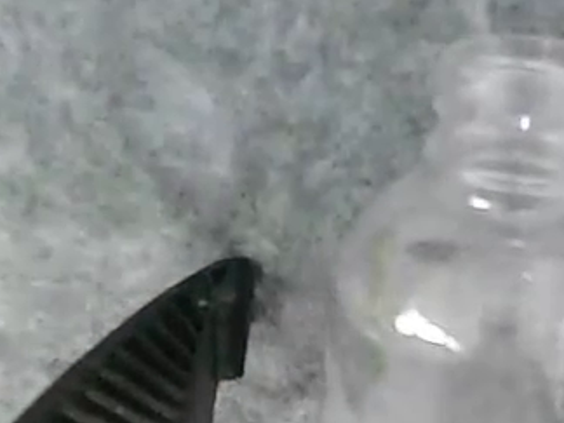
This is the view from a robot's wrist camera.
**Question:** What is the depth value of the surface at x=35, y=382 in inches? Digits only.
**Answer:** 5.2

**Question:** How far is the surface at x=310, y=202 from me, looking through this camera in inches? Digits only.
**Answer:** 4.4

**Question:** How far does the surface at x=517, y=253 lie from the point of view of this shot in inches? Digits only.
**Answer:** 4.1

**Question:** I want to know how far the uncapped bottle located at x=500, y=322 is from the camera. (in inches) Digits only.
**Answer:** 4.2

**Question:** At what distance from the camera does the surface at x=194, y=63 appear in inches? Digits only.
**Answer:** 4.1

